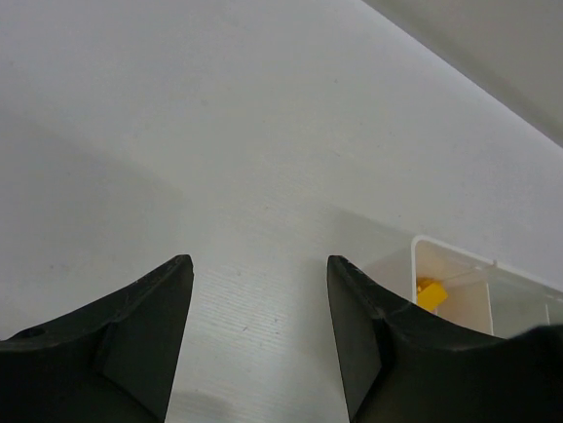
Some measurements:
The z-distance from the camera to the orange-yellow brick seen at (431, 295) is 35.7 cm.
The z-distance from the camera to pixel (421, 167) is 46.6 cm.
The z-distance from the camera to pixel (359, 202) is 40.2 cm.
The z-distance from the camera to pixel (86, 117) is 30.1 cm.
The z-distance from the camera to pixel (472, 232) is 47.0 cm.
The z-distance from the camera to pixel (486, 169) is 52.9 cm.
